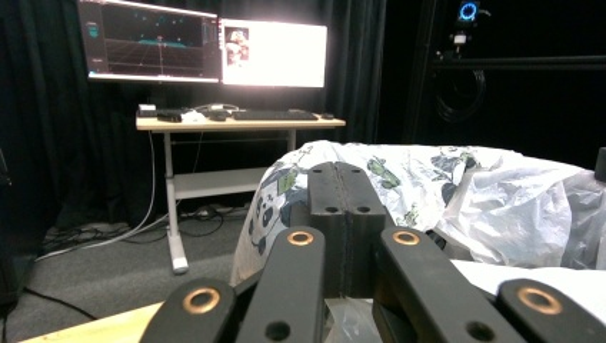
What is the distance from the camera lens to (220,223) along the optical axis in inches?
77.16

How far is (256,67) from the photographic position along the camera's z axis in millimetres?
1696

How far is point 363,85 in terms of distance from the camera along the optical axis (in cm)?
234.0

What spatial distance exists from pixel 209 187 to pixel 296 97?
2.649ft

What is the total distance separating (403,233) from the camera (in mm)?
77

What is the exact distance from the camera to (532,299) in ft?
0.182

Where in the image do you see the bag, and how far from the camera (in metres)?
(500,207), 0.222 metres

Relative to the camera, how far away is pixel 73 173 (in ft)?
5.544

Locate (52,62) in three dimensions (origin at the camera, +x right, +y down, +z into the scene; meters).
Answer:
(-1.234, -0.541, 1.511)

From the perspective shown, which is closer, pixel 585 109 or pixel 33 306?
pixel 585 109

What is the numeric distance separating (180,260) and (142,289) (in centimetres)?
21.0

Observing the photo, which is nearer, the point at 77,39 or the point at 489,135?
the point at 489,135

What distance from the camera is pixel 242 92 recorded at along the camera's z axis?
188.1 centimetres

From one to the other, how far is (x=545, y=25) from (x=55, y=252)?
2.291 metres

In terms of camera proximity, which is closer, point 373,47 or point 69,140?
point 69,140

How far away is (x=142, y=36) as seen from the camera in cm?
143.7

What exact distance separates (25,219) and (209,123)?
89.1 centimetres

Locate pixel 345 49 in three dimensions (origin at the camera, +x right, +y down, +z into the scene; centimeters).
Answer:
(29.5, -85.7, 215.5)
